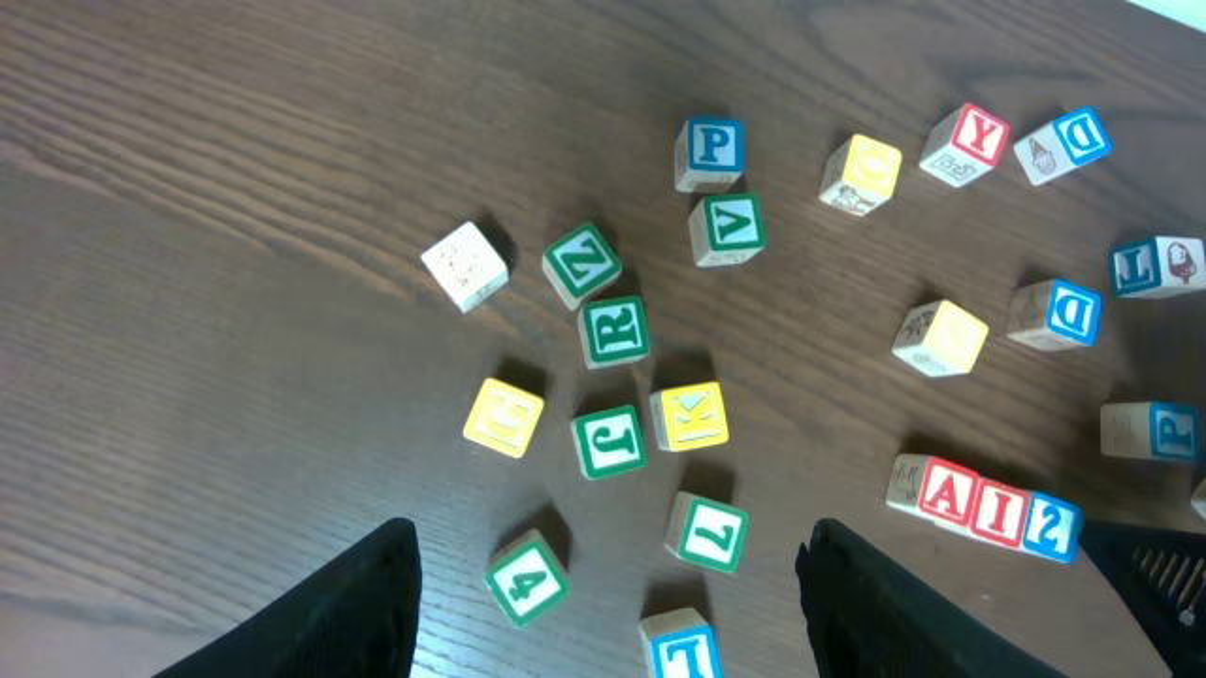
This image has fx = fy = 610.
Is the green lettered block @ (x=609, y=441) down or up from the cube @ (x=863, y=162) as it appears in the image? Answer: down
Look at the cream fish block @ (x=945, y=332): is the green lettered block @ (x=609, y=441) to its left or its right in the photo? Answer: left
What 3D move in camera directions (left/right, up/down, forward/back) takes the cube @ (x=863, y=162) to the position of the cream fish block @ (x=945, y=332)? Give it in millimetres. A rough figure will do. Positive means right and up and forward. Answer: 39, -92, -8
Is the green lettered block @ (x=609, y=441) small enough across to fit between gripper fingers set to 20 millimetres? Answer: no
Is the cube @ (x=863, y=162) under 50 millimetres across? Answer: yes
